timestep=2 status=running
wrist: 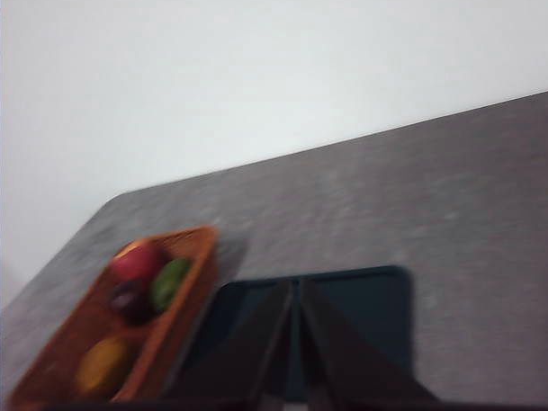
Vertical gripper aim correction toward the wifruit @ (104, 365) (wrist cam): down
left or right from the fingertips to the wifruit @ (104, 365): left
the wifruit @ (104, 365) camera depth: 46.5 cm
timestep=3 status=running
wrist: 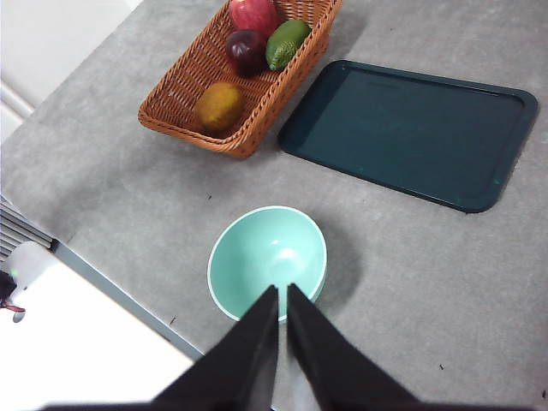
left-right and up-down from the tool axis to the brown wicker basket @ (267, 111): 1.6 cm to the left, 0.8 cm up
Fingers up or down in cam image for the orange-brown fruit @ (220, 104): up
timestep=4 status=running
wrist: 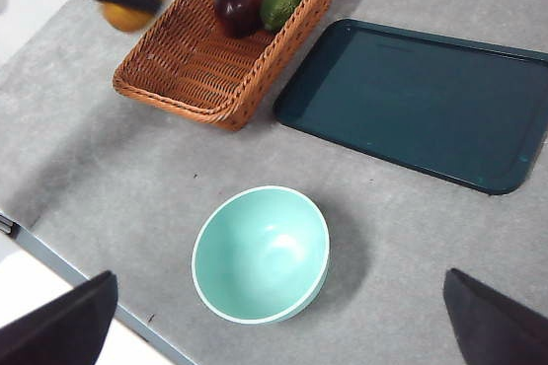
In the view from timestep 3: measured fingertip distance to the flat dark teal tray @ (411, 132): 37.6 cm
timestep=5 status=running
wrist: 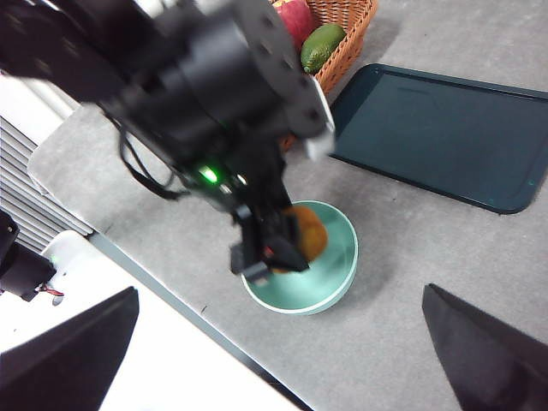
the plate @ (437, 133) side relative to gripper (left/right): right
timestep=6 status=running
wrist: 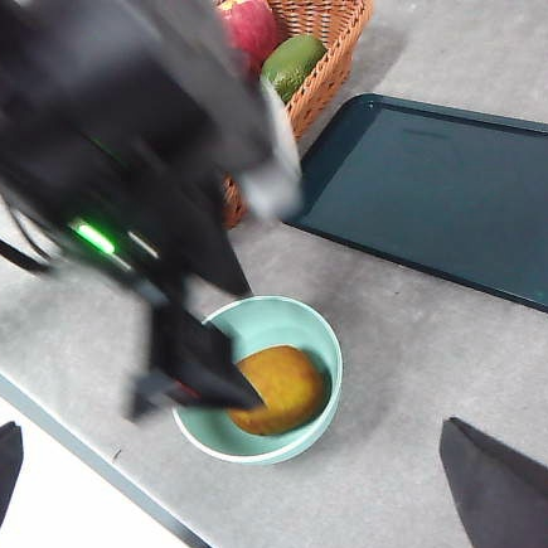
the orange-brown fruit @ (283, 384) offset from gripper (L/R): 3.4 cm to the right
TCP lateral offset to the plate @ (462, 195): 18.5 cm to the right
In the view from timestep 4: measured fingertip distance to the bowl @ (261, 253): 30.1 cm
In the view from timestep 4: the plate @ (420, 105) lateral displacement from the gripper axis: 14.2 cm to the right
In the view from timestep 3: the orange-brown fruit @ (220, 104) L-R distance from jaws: 7.8 cm to the left
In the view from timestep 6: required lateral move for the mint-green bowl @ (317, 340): right
